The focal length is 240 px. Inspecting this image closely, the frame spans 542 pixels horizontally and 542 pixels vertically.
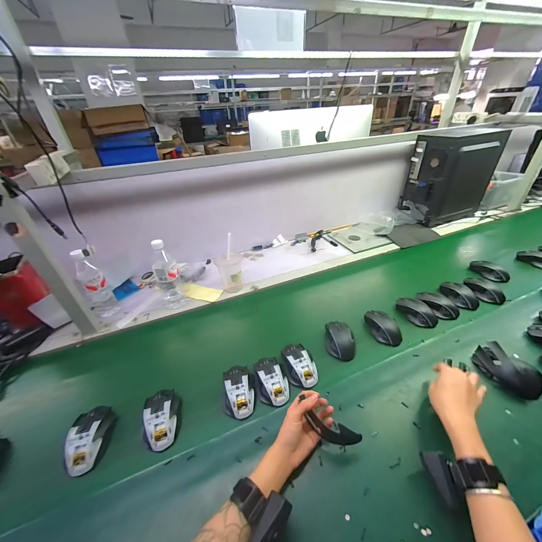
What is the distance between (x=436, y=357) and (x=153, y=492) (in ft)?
2.162

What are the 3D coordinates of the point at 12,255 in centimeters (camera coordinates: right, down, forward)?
(-80.3, -4.9, 74.9)

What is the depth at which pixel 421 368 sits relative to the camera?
1.880ft

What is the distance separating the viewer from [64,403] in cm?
64.6

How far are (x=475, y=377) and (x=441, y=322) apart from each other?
10.36 inches

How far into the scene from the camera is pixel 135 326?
2.510 ft

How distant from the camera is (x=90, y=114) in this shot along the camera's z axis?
212.6 cm

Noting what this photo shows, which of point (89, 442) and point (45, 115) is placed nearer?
point (89, 442)

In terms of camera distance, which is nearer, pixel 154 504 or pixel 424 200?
pixel 154 504

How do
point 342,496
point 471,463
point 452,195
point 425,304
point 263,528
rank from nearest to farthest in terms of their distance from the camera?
point 263,528, point 471,463, point 342,496, point 425,304, point 452,195

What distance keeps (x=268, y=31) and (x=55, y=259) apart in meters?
1.104

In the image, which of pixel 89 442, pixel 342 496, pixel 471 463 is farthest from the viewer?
pixel 89 442

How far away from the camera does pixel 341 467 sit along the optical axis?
0.425 m

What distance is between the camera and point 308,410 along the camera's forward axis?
0.433m

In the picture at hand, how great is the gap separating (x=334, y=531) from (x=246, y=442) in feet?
0.612

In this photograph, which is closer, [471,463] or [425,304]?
[471,463]

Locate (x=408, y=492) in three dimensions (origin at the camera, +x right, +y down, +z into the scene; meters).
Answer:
(0.226, 0.364, 0.396)

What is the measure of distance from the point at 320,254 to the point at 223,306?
0.459 meters

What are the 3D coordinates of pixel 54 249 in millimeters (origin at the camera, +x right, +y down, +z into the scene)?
(-486, -48, 542)

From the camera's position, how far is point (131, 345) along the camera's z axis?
0.754 meters

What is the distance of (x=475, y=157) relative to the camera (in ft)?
3.399

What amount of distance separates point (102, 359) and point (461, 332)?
1026mm

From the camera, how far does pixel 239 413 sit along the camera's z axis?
1.674 ft
